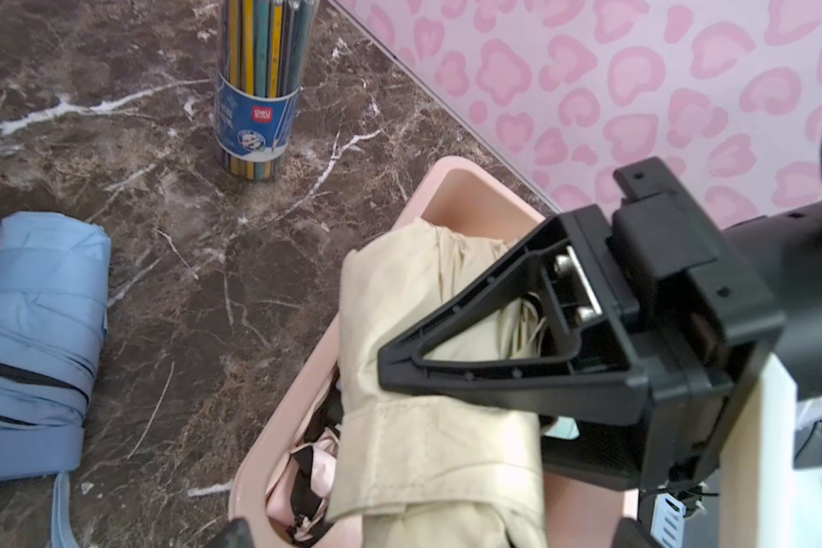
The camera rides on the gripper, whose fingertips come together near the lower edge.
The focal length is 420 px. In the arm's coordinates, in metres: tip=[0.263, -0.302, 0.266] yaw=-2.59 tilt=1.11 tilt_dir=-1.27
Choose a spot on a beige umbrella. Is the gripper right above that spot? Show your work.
Beige umbrella: at (431, 446)
Going straight down, the gripper lands at: (408, 545)
Offset right in the picture ≈ 0.006 m
Offset up in the picture ≈ 0.023 m
Picture right, in the arm's axes = (cos(yaw), sin(yaw)) = (cos(-2.59), sin(-2.59)) = (-0.852, -0.524)
Picture up, in the arm's axes = (-sin(yaw), cos(yaw)) = (0.524, -0.852)
Move = offset right × picture right + offset up × picture up = 0.006 × (-0.852, -0.524) + 0.023 × (0.524, -0.852) = (0.007, -0.023) m
Target = tip + move = (0.263, -0.302) + (0.007, -0.023) = (0.270, -0.325) m
Length of the move = √(0.007² + (-0.023)²) = 0.024 m
Lined up (within 0.02 m)? 0.024 ≥ 0.02, so no
